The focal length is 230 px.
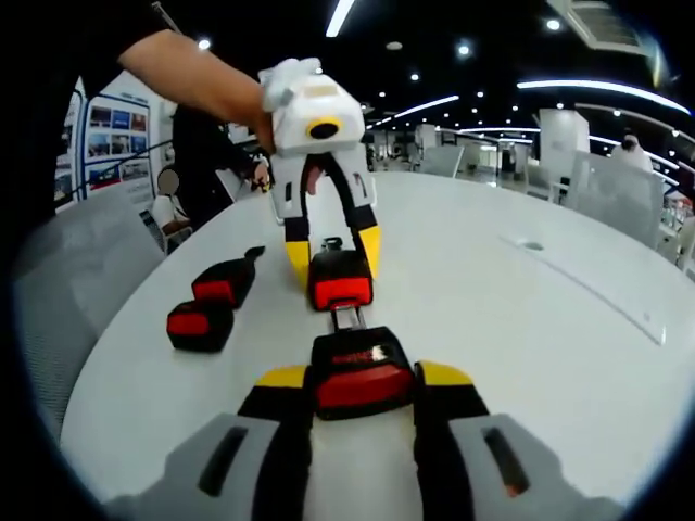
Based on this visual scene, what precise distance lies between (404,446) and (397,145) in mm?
6550

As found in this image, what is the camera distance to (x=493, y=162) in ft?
15.169

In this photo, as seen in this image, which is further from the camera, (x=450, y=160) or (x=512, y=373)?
(x=450, y=160)

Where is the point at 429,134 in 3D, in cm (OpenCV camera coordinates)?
(199.4, -354.5, 523.3)

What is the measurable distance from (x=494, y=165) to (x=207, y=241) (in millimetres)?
6223

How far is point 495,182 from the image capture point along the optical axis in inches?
176.78

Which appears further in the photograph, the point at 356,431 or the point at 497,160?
the point at 497,160

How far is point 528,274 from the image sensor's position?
20.4 centimetres

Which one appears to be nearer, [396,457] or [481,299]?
[396,457]

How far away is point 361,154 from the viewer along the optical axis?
0.202 meters

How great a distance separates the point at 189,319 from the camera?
0.420ft

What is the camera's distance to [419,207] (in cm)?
49.1

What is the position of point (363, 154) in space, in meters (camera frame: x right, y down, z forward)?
(0.007, -0.107, 0.203)

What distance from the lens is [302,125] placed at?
0.144 metres

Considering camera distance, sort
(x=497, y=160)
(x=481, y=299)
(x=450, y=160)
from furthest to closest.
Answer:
1. (x=497, y=160)
2. (x=450, y=160)
3. (x=481, y=299)

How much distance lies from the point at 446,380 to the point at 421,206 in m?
0.466

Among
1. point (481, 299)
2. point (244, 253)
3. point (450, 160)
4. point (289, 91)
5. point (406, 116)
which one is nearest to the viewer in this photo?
point (289, 91)

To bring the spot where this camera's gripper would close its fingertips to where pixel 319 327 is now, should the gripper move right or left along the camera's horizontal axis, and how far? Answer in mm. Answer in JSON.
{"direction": "left", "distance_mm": 31}

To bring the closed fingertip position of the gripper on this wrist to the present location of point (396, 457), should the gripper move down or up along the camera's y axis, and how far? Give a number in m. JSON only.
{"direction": "down", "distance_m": 0.026}

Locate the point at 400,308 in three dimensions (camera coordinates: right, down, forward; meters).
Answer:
(0.036, 0.035, 0.179)

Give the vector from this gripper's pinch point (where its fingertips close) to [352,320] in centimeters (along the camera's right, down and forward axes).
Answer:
(-0.6, -2.2, 3.5)

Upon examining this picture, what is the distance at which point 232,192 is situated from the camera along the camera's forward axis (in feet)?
3.222

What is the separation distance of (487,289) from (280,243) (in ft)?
0.947

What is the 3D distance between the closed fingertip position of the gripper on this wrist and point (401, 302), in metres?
0.076

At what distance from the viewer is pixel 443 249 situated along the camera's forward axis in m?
0.280

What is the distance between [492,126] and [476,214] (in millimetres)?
6278

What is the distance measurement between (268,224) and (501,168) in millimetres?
6028
